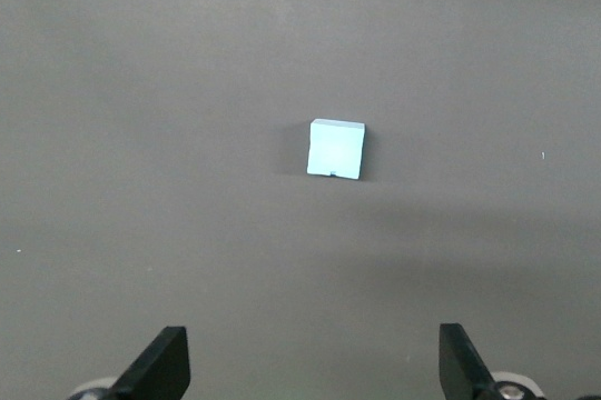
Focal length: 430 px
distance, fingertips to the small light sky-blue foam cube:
0.37 metres.
